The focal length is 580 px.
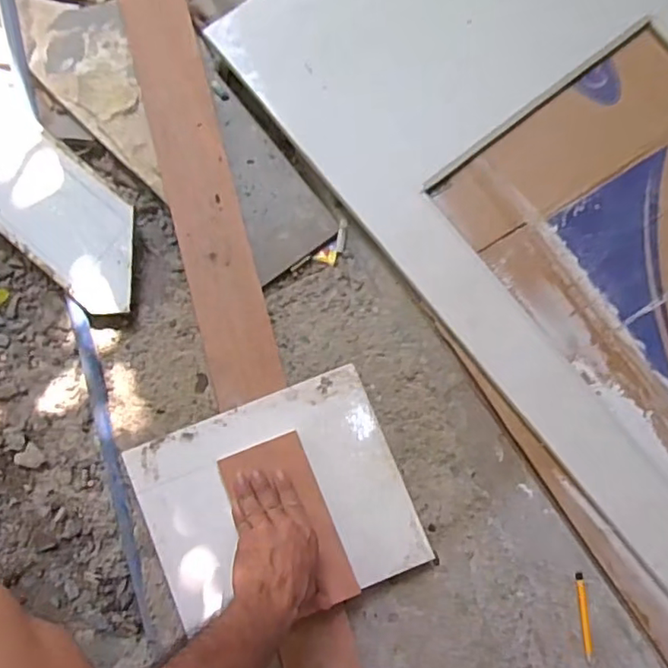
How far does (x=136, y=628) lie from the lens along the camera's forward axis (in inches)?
25.69

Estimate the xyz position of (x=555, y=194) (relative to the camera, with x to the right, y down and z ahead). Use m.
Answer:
(0.280, -0.170, 0.815)

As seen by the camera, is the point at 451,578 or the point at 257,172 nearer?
the point at 451,578

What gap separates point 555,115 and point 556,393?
369 mm

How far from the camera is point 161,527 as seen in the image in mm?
639

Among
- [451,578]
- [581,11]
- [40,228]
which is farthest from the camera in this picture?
[581,11]

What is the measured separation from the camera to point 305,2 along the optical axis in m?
0.820

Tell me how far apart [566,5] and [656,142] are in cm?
21.7

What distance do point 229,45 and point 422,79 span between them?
0.839 feet

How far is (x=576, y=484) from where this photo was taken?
0.714 metres

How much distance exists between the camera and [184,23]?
2.733 feet

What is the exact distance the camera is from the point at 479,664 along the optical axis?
652 mm

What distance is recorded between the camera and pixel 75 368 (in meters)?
0.730

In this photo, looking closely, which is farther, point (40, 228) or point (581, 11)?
point (581, 11)

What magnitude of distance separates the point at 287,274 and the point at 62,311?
0.302 metres

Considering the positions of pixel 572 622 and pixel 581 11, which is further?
pixel 581 11

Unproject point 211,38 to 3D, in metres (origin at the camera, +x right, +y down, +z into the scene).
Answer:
(-0.166, -0.381, 0.836)

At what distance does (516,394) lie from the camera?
743 mm

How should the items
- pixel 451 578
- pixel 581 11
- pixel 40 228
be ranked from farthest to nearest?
pixel 581 11, pixel 40 228, pixel 451 578

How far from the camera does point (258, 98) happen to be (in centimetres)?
82.2

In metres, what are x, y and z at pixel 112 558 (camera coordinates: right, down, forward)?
(-0.276, 0.280, 0.671)

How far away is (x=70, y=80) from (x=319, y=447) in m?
0.598

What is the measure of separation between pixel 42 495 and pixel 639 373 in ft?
2.508
